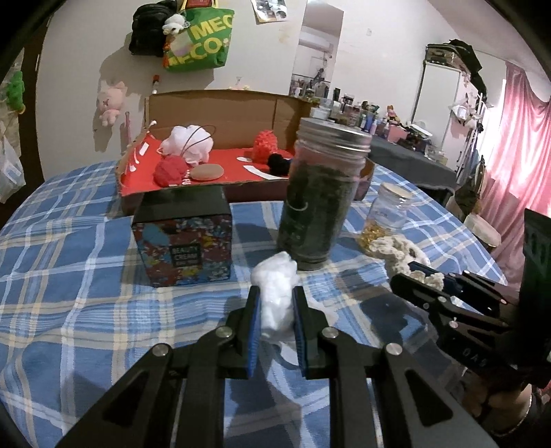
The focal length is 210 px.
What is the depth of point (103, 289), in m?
0.130
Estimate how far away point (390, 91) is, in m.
1.275
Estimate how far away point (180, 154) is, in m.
0.311
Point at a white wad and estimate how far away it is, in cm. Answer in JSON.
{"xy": [277, 292], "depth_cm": 11.6}
